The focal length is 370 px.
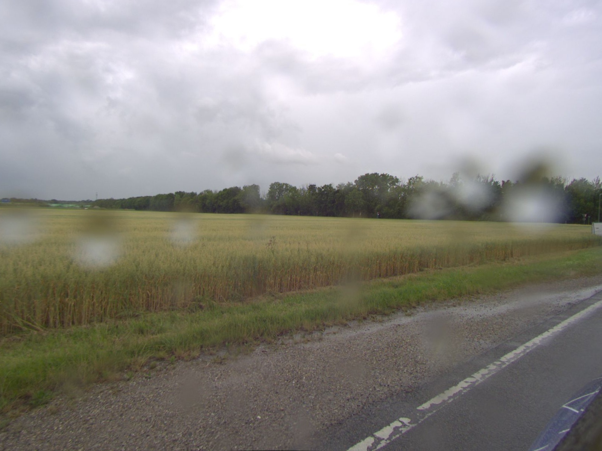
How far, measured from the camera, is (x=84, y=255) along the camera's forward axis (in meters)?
7.34

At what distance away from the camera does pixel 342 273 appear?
1043cm

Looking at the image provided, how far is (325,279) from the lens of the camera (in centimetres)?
1013

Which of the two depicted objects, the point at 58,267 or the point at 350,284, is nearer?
the point at 58,267

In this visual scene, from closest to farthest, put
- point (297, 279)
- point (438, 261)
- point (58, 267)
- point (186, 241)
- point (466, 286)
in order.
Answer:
1. point (58, 267)
2. point (466, 286)
3. point (297, 279)
4. point (186, 241)
5. point (438, 261)

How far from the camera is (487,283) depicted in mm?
8928

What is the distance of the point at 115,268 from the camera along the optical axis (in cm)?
642

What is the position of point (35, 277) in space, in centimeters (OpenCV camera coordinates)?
(-413, 79, 553)

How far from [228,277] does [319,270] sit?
275 cm

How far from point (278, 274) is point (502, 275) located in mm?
5933

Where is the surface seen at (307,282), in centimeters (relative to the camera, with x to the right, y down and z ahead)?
(15, 139, 949)

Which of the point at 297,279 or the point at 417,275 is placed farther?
the point at 417,275

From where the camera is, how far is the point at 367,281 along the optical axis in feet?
34.5

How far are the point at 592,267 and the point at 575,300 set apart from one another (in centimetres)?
567

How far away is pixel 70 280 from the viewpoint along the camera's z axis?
576cm

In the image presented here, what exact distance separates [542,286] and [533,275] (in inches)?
46.7

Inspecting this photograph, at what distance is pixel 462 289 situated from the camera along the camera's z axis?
326 inches

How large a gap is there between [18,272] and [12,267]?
298 mm

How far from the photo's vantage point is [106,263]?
647 centimetres

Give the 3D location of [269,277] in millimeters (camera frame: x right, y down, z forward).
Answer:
(-737, 1149, 8551)

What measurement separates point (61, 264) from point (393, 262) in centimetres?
943

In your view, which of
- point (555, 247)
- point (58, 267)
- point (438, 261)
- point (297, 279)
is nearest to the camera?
point (58, 267)

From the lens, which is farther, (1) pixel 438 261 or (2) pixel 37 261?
(1) pixel 438 261
